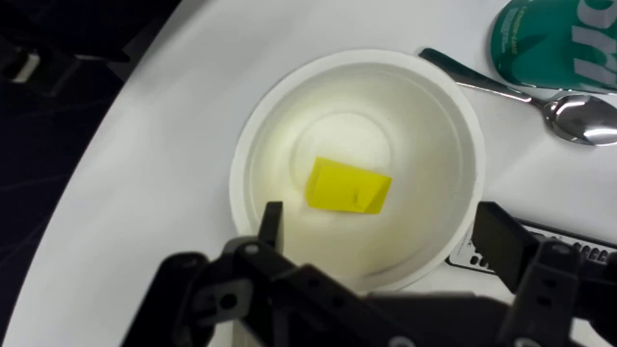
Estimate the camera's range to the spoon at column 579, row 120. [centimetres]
It's 28.1 cm away.

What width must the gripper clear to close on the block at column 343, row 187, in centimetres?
I'd say 3.5 cm.

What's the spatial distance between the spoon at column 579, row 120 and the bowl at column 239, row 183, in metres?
Looks like 0.269 m.

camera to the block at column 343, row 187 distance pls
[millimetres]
It's 260 mm away.

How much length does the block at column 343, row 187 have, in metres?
Roughly 0.062 m.

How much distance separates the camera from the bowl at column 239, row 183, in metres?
That's 0.220 m.

